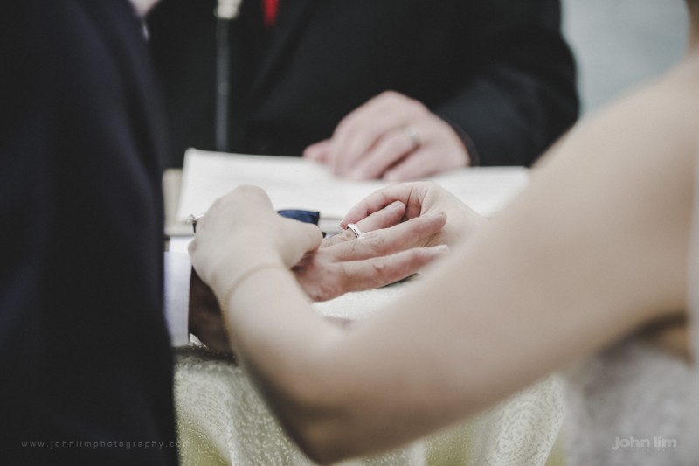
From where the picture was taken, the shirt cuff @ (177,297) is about 0.933 meters away.
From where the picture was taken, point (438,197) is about 0.924 meters away.
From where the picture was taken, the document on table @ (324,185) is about 1.247 meters away.
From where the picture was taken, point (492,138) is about 1.533 meters away.
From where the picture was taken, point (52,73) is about 0.744 meters away.
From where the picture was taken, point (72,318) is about 0.776 meters away.
